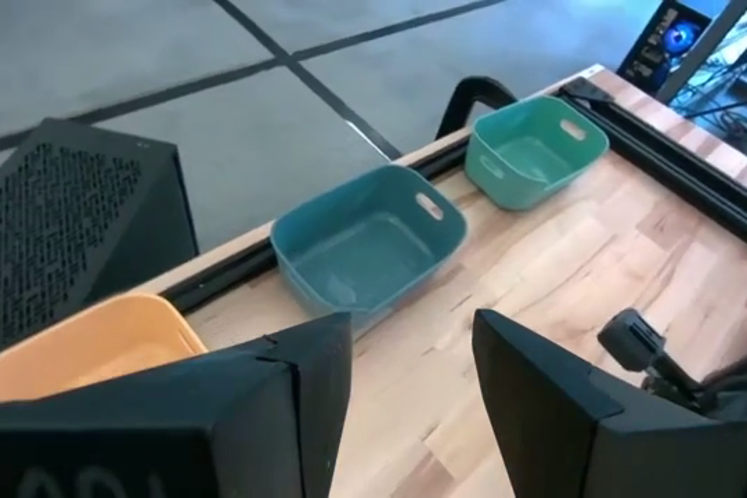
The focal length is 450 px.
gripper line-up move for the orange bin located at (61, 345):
20.5 centimetres left / 9.4 centimetres down
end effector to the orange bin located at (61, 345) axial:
14.6 centimetres
